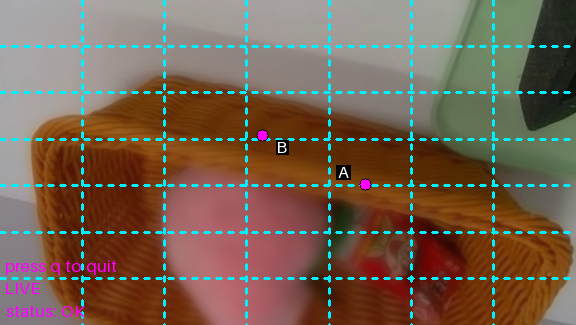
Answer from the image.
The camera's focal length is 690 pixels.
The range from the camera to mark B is 38.1 centimetres.
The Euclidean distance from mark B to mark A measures 7.1 centimetres.
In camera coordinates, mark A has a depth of 34.2 centimetres.
